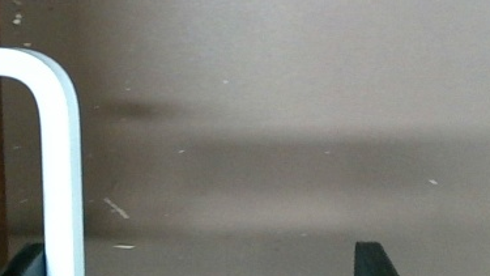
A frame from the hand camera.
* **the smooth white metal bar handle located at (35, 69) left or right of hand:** left
